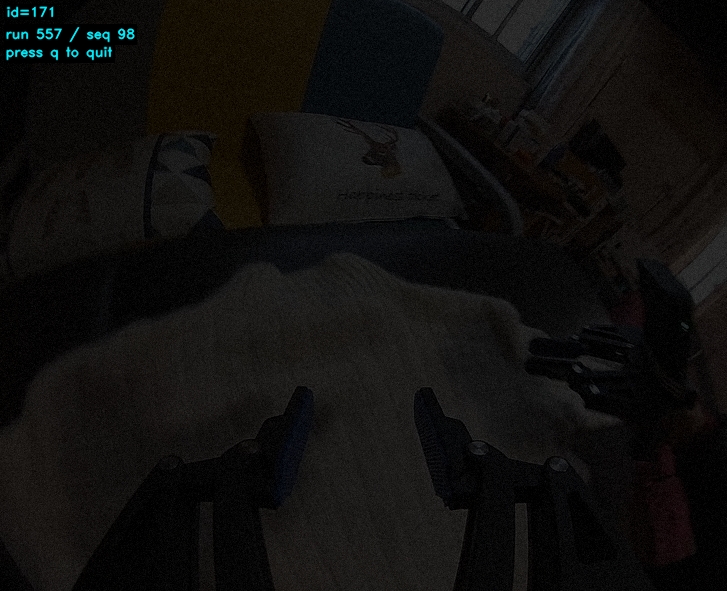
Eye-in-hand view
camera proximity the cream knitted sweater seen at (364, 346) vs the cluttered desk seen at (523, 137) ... The cream knitted sweater.
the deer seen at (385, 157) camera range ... 55.5cm.
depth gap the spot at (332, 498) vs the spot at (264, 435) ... 5.1cm.
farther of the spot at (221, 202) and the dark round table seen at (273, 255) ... The spot at (221, 202).
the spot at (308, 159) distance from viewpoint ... 48.4cm.
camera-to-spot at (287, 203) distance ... 48.1cm.
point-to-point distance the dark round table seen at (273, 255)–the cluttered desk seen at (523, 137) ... 120.2cm.
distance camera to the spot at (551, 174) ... 121.5cm.
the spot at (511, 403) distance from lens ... 22.9cm.
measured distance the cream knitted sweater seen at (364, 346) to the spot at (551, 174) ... 174.3cm.
